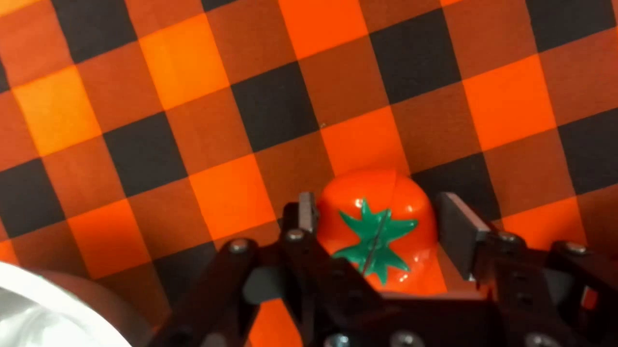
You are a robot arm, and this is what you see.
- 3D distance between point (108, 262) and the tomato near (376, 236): 176 mm
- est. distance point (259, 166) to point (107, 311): 105 mm
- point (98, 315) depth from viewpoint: 139 mm
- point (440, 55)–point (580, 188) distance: 113 mm
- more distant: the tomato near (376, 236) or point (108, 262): Point (108, 262)
